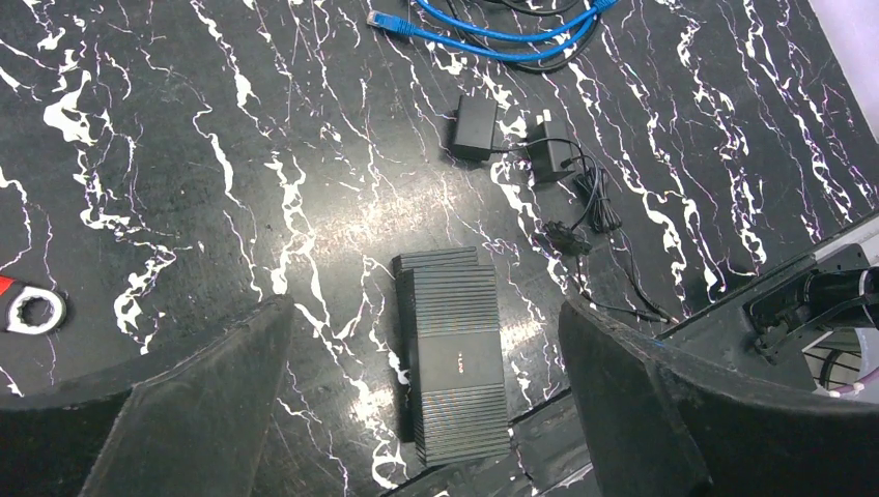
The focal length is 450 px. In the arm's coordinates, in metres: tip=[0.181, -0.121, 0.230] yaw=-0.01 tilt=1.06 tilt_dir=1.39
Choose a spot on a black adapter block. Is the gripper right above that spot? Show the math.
Black adapter block: at (471, 145)
Spot straight below the gripper: (348, 317)
Error right in the image ~ 0.098 m
Error up in the image ~ 0.146 m
Image right, in the arm's axes = (cos(yaw), sin(yaw)) = (cos(-0.01), sin(-0.01)) = (1.000, -0.010)
Image up, in the arm's axes = (-sin(yaw), cos(yaw)) = (0.010, 1.000)
Move = error right * image right + error up * image up = 0.098 * (1.000, -0.010) + 0.146 * (0.010, 1.000) = (0.099, 0.145) m
New position = tip + move = (0.181, -0.121) + (0.099, 0.145) = (0.280, 0.024) m
Length of the move = sqrt(0.099**2 + 0.145**2) = 0.176 m
Lined up (within 0.02 m)? 0.176 >= 0.02, so no
